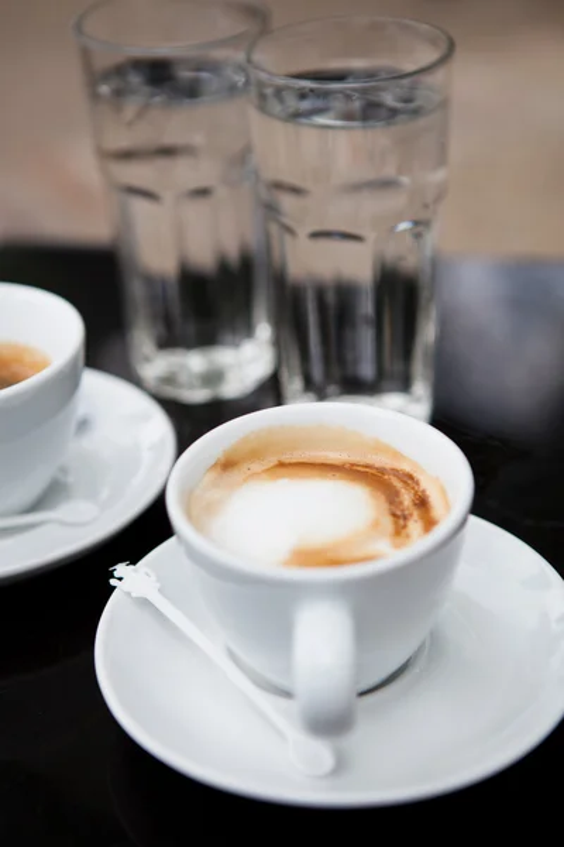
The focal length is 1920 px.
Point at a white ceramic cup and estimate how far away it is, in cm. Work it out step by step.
Position in the image: (339, 600)
Endpoints: (305, 724), (372, 408)
Span in the image = sqrt((372 - 305)^2 + (724 - 408)^2) = 323 px
Actual span ≈ 8.7 cm
Depth = focal length * actual span / span in the image = 1920 * 8.7 / 323 = 51.7 cm
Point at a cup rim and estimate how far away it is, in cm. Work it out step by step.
Position in the image: (317, 572)
Endpoints: (171, 518), (470, 507)
Span in the image = sqrt((470 - 171)^2 + (518 - 507)^2) = 299 px
Actual span ≈ 8.0 cm
Depth = focal length * actual span / span in the image = 1920 * 8.0 / 299 = 51.4 cm
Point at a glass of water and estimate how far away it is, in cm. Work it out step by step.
Position in the image: (354, 203)
Endpoints: (348, 17), (360, 401)
Span in the image = sqrt((360 - 348)^2 + (401 - 17)^2) = 384 px
Actual span ≈ 14.3 cm
Depth = focal length * actual span / span in the image = 1920 * 14.3 / 384 = 71.5 cm
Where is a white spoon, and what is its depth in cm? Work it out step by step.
Position in the image: (296, 740)
Endpoints: (116, 565), (330, 771)
Span in the image = sqrt((330 - 116)^2 + (771 - 565)^2) = 297 px
Actual span ≈ 8.4 cm
Depth = focal length * actual span / span in the image = 1920 * 8.4 / 297 = 54.3 cm
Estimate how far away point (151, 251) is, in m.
0.785
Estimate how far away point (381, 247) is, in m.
0.730
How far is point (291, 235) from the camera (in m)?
0.733
